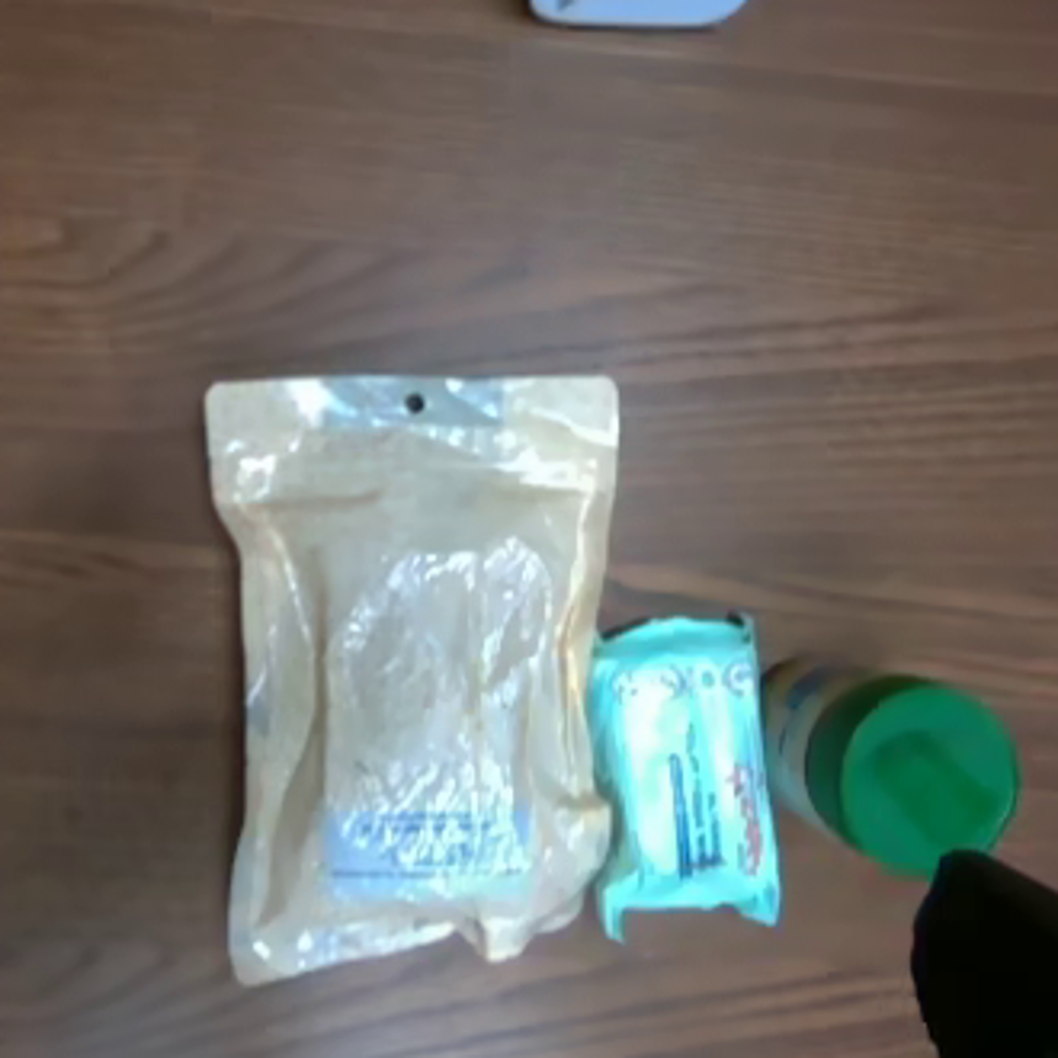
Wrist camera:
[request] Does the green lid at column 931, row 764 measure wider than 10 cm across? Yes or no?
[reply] no
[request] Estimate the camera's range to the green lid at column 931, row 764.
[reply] around 35.6 cm
